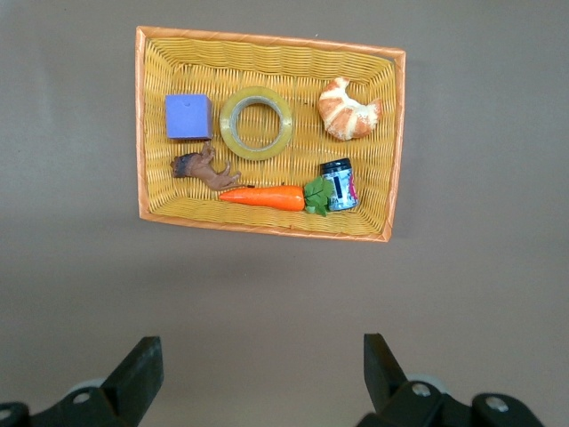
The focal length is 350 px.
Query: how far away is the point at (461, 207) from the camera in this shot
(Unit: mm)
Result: 590 mm
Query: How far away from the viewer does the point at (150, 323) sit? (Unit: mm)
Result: 617 mm
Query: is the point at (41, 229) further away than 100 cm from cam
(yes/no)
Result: no
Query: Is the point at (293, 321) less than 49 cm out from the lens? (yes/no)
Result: no
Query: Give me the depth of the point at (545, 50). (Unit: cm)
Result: 55.1 cm
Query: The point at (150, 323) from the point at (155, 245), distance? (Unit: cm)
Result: 14.3 cm
